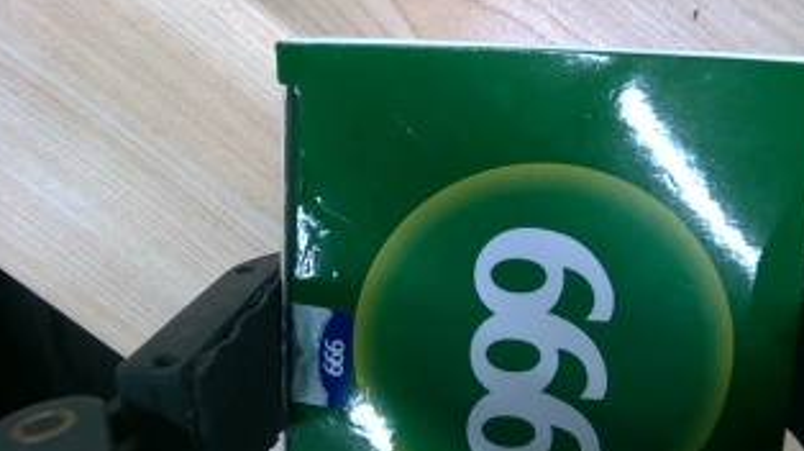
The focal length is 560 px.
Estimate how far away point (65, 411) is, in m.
0.063
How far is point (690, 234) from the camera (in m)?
0.075
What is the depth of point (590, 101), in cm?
7.3
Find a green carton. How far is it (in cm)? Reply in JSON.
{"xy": [551, 198], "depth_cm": 7.5}
